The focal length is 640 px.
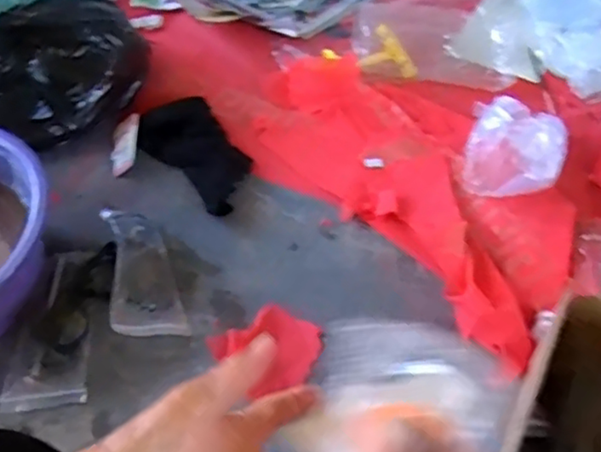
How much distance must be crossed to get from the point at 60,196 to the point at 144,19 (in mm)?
383

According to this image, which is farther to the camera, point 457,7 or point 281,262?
point 457,7

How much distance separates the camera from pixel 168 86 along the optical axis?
3.027 ft

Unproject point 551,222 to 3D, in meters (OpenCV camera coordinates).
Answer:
(0.286, -0.004, 0.734)

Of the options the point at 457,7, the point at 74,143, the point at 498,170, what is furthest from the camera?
the point at 457,7

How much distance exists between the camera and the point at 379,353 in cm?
28.2

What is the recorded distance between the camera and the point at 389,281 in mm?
713

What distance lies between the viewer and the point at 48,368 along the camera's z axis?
0.649 m

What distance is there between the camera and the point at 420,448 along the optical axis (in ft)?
0.915

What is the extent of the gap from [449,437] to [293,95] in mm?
653

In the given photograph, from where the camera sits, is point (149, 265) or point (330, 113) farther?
point (330, 113)

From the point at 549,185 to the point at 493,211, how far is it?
0.237 ft

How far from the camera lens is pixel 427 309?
690 mm

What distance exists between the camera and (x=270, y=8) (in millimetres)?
1022

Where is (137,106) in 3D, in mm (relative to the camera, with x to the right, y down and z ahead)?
(-226, -166, 889)

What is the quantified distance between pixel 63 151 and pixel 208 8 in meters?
0.326

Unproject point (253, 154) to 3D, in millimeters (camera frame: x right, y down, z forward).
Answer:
(-61, -91, 826)

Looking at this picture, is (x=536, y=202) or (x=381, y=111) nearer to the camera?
(x=536, y=202)

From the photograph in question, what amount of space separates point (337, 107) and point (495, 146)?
0.218 meters

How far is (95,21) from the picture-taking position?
847 millimetres

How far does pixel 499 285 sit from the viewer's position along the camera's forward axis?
0.645 metres

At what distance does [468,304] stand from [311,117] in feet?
1.157

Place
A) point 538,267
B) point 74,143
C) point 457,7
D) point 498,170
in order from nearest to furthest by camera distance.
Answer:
point 538,267 → point 498,170 → point 74,143 → point 457,7
